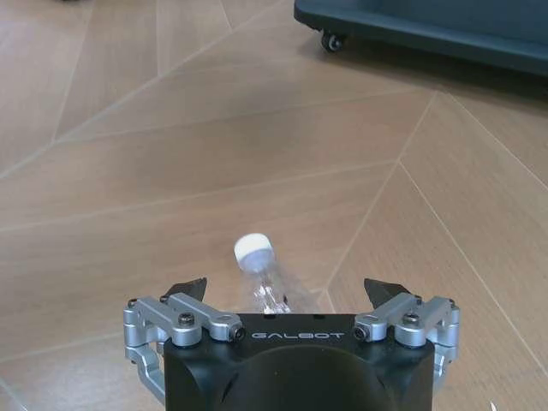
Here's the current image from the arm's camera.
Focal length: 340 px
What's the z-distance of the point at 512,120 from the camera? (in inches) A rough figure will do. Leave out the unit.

17

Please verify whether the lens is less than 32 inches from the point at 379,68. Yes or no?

Yes

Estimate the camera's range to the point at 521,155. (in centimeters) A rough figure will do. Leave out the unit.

40

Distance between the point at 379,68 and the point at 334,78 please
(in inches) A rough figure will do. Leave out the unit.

3

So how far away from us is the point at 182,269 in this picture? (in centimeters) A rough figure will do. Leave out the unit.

32

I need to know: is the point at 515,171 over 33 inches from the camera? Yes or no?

No

